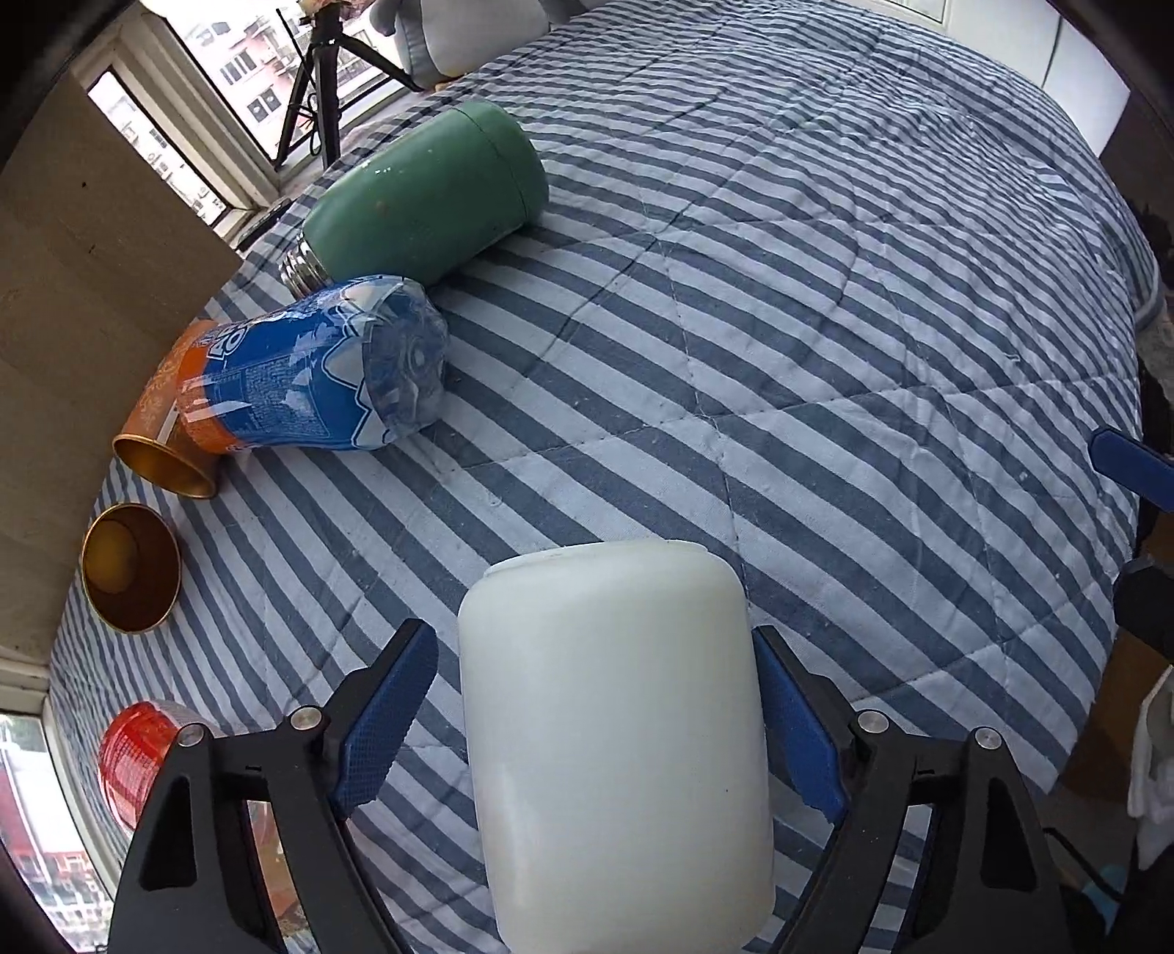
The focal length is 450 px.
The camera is 6 in above the bed.
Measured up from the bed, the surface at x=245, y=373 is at 2 in.
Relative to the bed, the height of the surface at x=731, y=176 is 0 in.
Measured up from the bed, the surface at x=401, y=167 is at 3 in.
